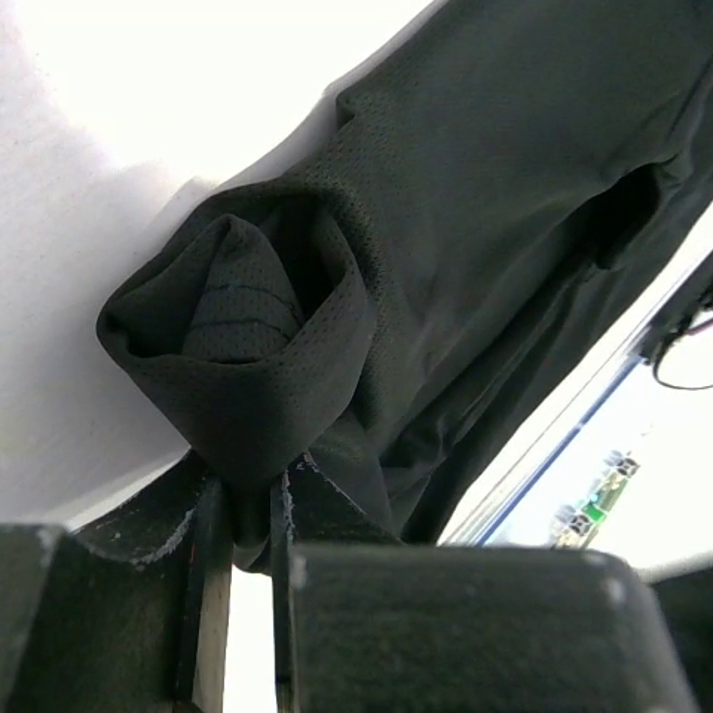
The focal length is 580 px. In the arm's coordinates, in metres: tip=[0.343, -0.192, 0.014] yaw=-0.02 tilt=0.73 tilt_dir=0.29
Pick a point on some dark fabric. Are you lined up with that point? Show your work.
Dark fabric: at (511, 177)
Spot straight below the gripper: (239, 413)
Gap right in the picture ≈ 0.092 m
Gap up in the picture ≈ 0.045 m
Picture right, in the arm's axes = (cos(yaw), sin(yaw)) = (cos(-0.02), sin(-0.02)) = (1.000, -0.020)
Picture up, in the arm's axes = (-sin(yaw), cos(yaw)) = (0.020, 1.000)
Move = gap right · picture right + gap up · picture up = 0.092 · (1.000, -0.020) + 0.045 · (0.020, 1.000) = (0.093, 0.043) m
Goal = tip + move = (0.343, -0.192) + (0.093, 0.043) = (0.436, -0.149) m
Distance to move = √(0.093² + 0.043²) = 0.102 m
Lined up (within 0.02 m)? 0.102 ≥ 0.02, so no
